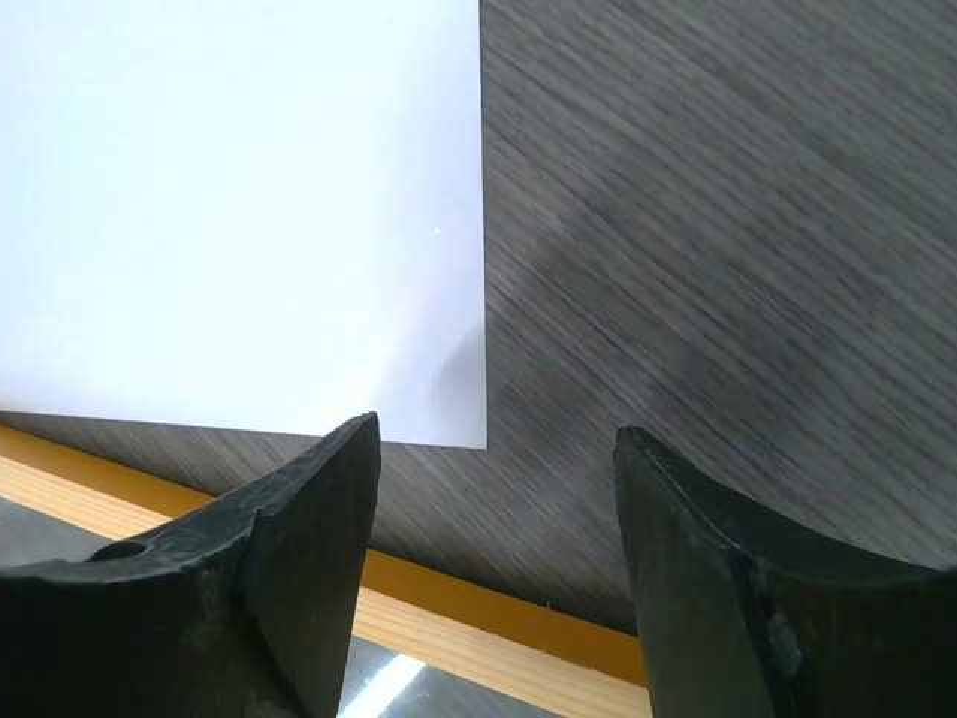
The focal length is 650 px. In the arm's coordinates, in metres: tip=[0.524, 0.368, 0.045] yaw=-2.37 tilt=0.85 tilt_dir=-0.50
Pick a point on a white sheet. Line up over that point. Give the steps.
White sheet: at (177, 186)
Where the gripper would land: (521, 418)
Offset right in the picture ≈ -0.113 m
Offset up in the picture ≈ 0.066 m
Picture right, in the arm's axes = (cos(yaw), sin(yaw)) = (cos(-2.37), sin(-2.37)) = (-0.717, -0.697)
Picture up, in the arm's axes = (-sin(yaw), cos(yaw)) = (0.697, -0.717)
Move = offset right × picture right + offset up × picture up = -0.113 × (-0.717, -0.697) + 0.066 × (0.697, -0.717) = (0.127, 0.031) m
New position = tip + move = (0.524, 0.368) + (0.127, 0.031) = (0.651, 0.399) m
Distance to move = √(0.127² + 0.031²) = 0.131 m
Lined up already (within 0.02 m)? 0.131 ≥ 0.02, so no
